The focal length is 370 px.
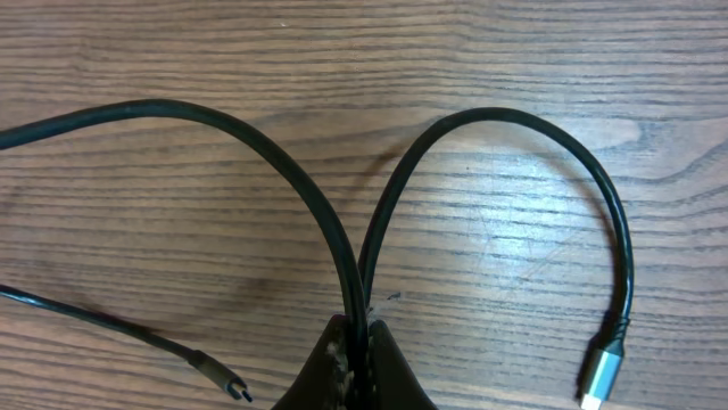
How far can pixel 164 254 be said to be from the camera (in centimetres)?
19.2

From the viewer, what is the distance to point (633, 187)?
0.16m

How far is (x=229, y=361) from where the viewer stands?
0.19 meters

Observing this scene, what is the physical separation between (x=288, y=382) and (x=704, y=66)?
233 mm

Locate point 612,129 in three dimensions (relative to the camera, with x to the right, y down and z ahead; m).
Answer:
(0.107, -0.033, 0.158)

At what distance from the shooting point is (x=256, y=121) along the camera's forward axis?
183mm

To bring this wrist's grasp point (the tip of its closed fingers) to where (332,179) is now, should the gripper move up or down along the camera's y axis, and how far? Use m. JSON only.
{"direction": "up", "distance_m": 0.046}

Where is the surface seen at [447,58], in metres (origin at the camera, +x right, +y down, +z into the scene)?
(0.038, -0.067, 0.168)

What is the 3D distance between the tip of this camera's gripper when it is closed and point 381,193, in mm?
88

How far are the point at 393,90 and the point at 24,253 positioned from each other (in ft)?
0.73

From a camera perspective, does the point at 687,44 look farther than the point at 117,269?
No

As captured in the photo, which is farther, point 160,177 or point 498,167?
point 160,177

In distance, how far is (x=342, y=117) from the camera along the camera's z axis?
176 mm

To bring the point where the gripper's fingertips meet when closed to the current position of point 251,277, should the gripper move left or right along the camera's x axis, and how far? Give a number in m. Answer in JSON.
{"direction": "left", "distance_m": 0.055}

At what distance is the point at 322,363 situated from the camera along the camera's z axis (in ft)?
0.22

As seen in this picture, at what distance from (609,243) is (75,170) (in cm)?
26.9

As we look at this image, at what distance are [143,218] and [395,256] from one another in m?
0.13

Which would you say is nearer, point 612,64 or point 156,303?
point 612,64

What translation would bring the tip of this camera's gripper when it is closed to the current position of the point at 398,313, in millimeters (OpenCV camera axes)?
(17, 17, 79)

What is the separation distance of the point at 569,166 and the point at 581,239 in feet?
0.11

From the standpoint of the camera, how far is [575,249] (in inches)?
6.35

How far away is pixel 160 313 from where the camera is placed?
0.632 ft

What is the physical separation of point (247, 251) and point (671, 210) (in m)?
0.19

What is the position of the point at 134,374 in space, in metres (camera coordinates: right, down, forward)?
(-0.123, 0.090, 0.196)

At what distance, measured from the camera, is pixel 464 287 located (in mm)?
169
